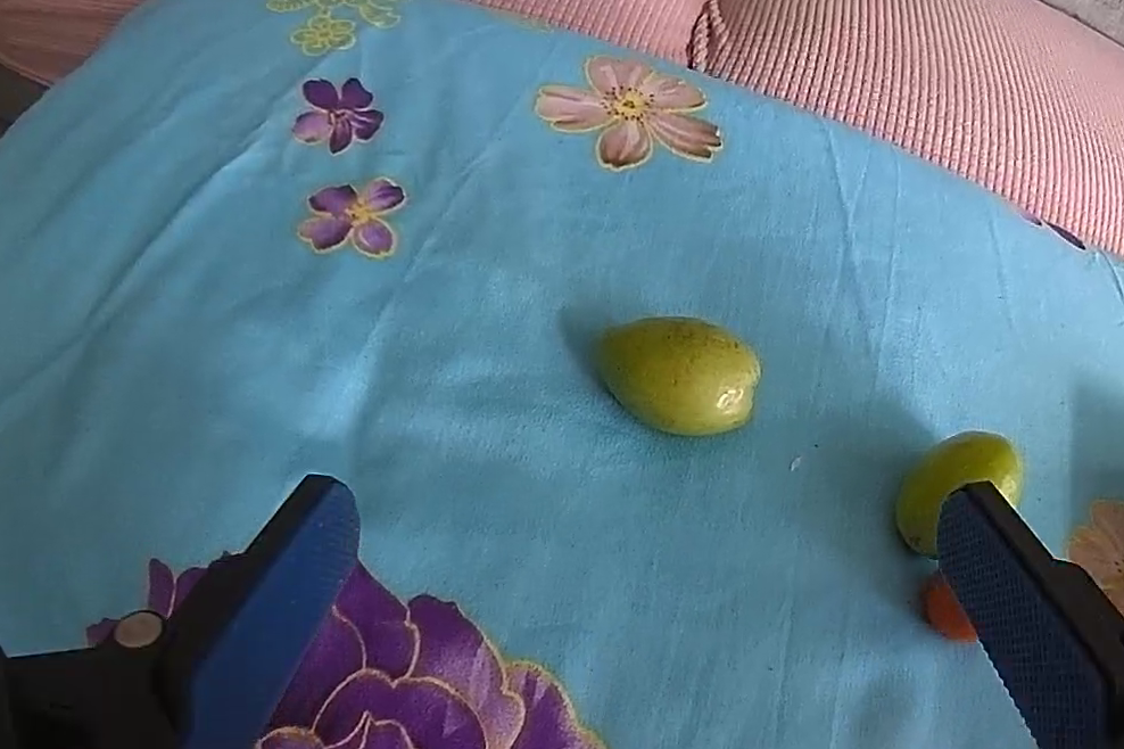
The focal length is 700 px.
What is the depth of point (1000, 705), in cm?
17.9
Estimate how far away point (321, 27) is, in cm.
32.1
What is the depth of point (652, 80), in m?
0.350
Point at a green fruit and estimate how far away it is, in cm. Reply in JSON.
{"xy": [684, 376], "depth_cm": 21.5}
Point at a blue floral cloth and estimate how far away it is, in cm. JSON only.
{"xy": [627, 689], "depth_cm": 16.8}
